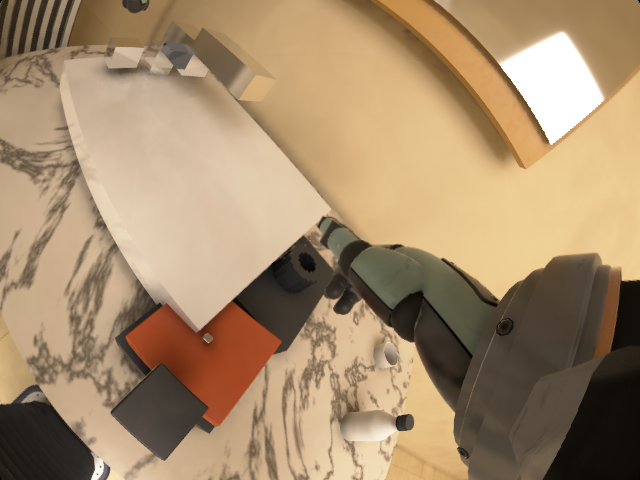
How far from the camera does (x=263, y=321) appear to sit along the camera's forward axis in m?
0.354

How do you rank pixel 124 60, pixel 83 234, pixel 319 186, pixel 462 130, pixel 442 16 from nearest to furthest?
pixel 83 234, pixel 124 60, pixel 442 16, pixel 462 130, pixel 319 186

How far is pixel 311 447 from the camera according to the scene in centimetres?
31.4

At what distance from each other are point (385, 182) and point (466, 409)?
73.1 centimetres

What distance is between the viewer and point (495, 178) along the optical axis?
56.3cm

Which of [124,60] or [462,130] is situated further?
[462,130]

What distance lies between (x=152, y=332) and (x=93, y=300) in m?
0.125

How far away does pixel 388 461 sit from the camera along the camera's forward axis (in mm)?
383

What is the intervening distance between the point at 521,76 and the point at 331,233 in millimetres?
650

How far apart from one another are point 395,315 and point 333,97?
74.5 cm

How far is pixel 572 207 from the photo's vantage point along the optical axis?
46.3cm

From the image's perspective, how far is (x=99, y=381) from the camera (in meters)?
0.171

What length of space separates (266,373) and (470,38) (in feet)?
2.805

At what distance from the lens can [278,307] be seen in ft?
1.276

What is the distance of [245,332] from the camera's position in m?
0.275

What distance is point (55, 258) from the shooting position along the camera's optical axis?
190 millimetres

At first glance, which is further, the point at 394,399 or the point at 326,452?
the point at 394,399

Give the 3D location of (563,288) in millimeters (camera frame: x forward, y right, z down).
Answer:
(26, 44, 9)

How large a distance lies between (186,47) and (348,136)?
523 millimetres

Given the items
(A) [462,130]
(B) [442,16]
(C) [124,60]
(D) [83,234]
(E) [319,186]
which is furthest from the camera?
(E) [319,186]

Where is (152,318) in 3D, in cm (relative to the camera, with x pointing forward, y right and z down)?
(22.0, -19.4, 9.1)

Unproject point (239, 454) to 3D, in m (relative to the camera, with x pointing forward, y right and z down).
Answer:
(0.238, -0.118, 0.315)

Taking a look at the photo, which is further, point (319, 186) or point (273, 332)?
point (319, 186)
